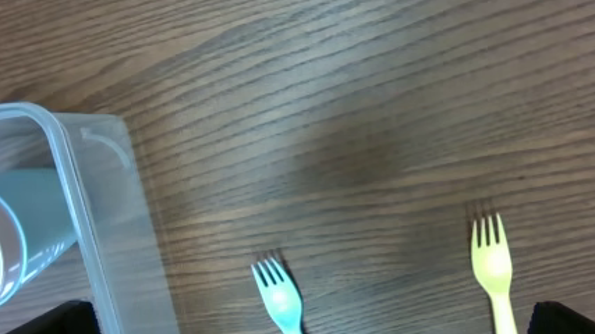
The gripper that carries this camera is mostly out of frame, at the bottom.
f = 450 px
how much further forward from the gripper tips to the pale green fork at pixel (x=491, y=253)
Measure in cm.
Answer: 17.8 cm
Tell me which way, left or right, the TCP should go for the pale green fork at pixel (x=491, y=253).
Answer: right
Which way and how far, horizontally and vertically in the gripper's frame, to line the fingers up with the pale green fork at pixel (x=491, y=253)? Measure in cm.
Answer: right 12.3 cm, then down 11.0 cm
